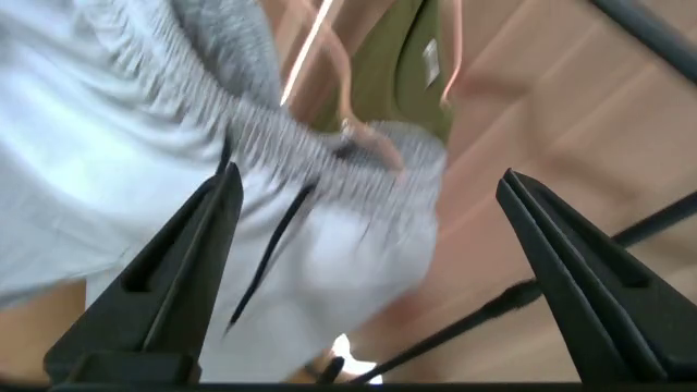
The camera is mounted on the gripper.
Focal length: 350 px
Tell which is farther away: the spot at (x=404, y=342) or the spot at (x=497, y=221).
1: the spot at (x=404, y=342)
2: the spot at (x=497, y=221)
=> 1: the spot at (x=404, y=342)
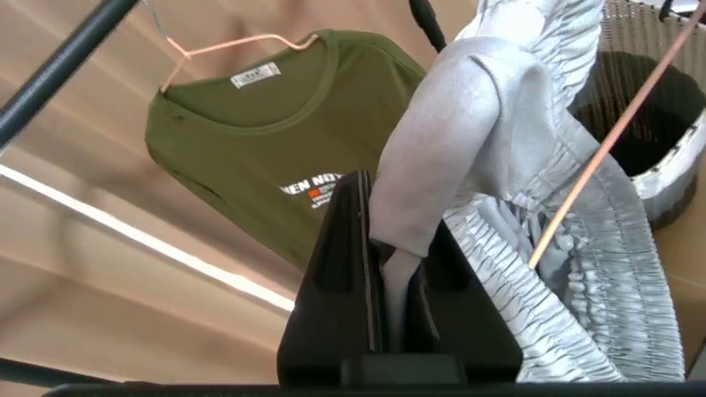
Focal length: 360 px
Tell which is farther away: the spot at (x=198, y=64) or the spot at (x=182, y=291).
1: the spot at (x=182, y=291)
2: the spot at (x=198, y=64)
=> 1: the spot at (x=182, y=291)
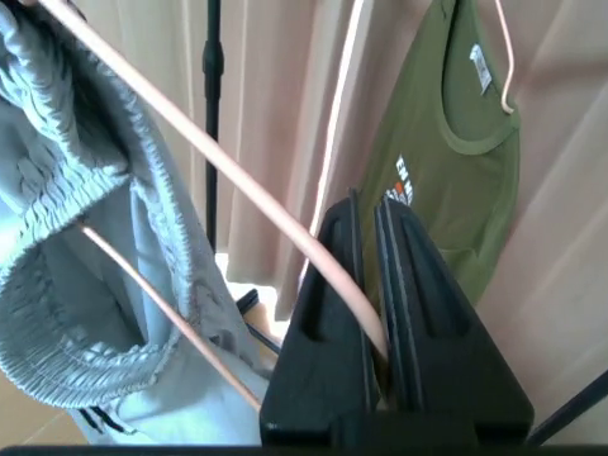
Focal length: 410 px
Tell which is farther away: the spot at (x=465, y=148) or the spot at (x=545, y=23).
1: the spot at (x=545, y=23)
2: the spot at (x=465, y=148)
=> 1: the spot at (x=545, y=23)
